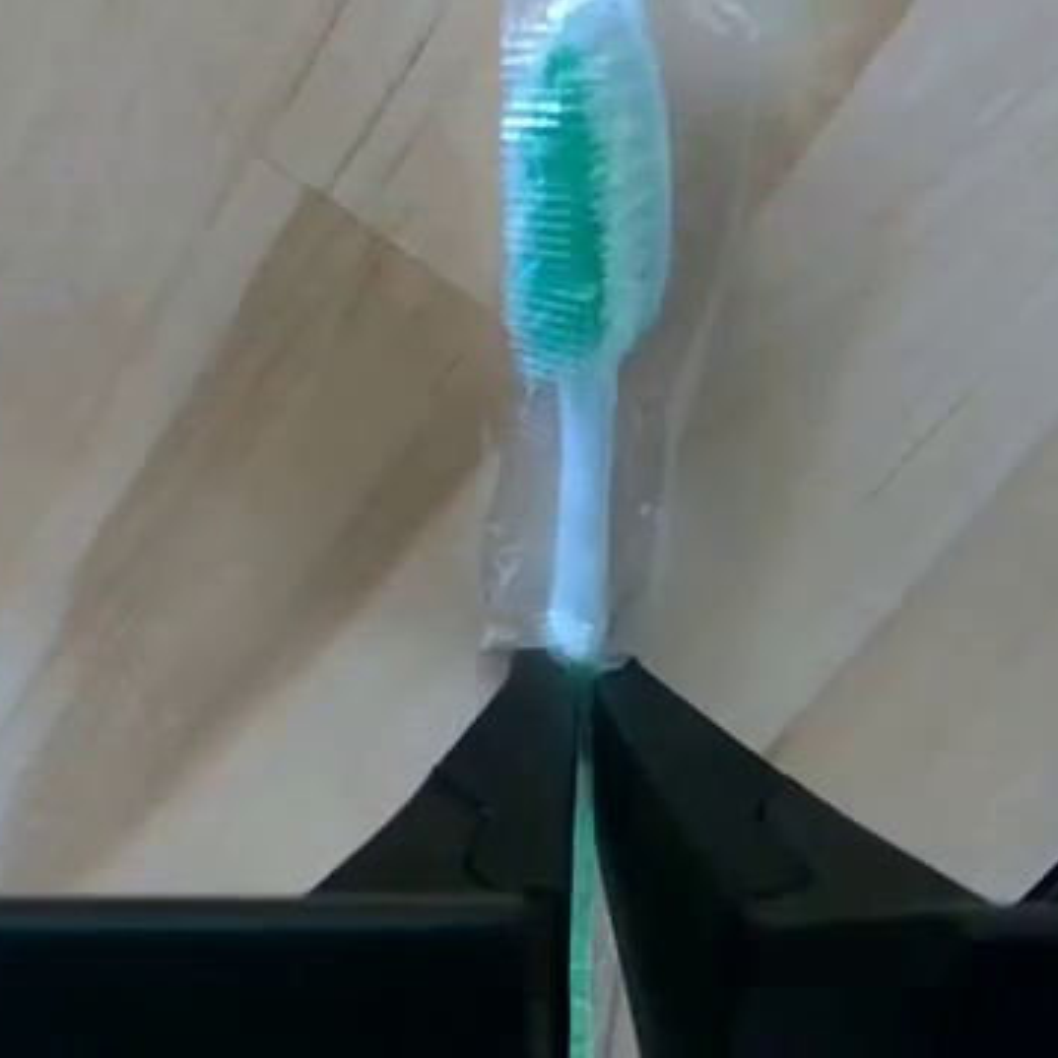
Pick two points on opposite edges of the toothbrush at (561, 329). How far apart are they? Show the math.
Actual span ~ 1.4 cm
Edges: (512, 329), (648, 329)
Apparent span = 648 - 512 = 136 px
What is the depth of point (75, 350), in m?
0.10
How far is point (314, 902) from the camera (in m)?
0.04
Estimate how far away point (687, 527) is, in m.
0.11
